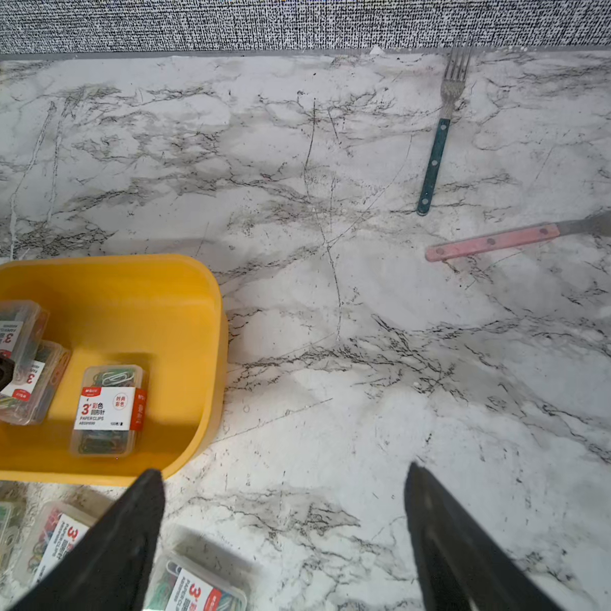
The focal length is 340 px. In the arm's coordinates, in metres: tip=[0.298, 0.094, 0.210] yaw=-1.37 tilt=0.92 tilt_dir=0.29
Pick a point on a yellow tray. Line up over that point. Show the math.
Yellow tray: pixel (136, 308)
Spot straight below the gripper: (316, 479)
Offset right in the picture ≈ -0.178 m
Offset up in the picture ≈ 0.144 m
Picture right, in the arm's axes = (cos(yaw), sin(yaw)) = (cos(-1.37), sin(-1.37)) = (0.199, -0.980)
Picture up, in the arm's axes = (-sin(yaw), cos(yaw)) = (0.980, 0.199)
Move = offset right × picture right + offset up × picture up = -0.178 × (0.199, -0.980) + 0.144 × (0.980, 0.199) = (0.106, 0.203) m
Target = tip + move = (0.298, 0.094) + (0.106, 0.203) = (0.404, 0.297) m
Length of the move = √(0.106² + 0.203²) = 0.229 m
Already lined up (within 0.02 m)? 0.229 ≥ 0.02, so no
